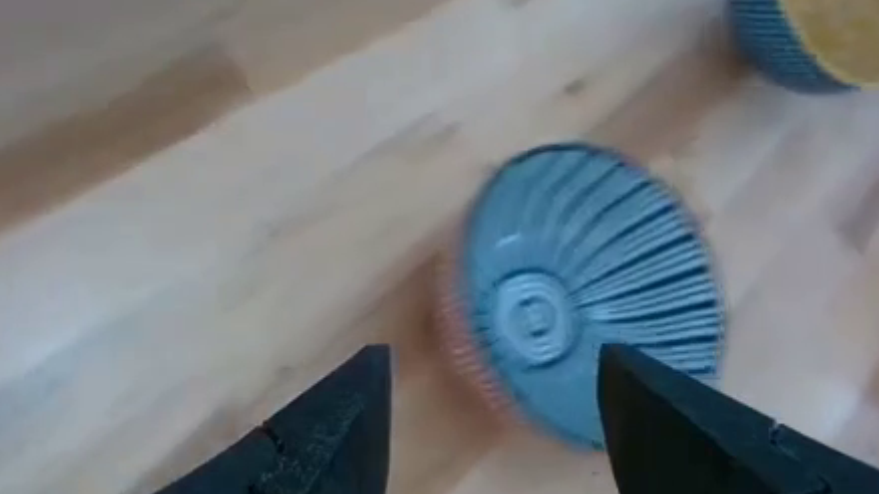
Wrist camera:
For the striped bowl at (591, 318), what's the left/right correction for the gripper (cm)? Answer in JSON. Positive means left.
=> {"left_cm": -6.0}
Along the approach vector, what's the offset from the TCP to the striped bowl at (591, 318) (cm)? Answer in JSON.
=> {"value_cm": 17.8}
